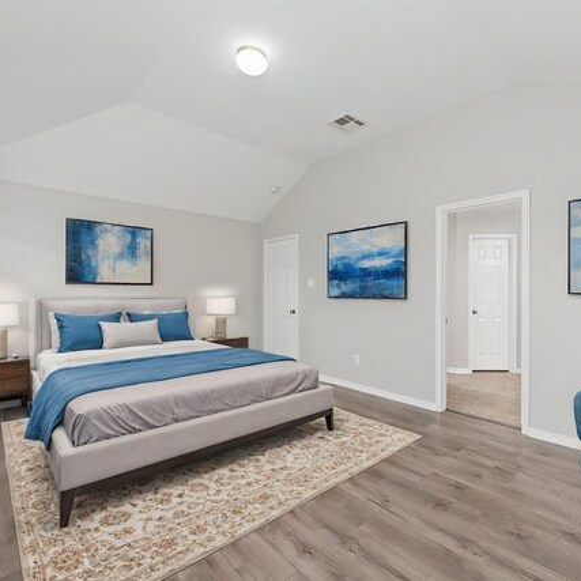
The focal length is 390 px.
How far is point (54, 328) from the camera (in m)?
4.125
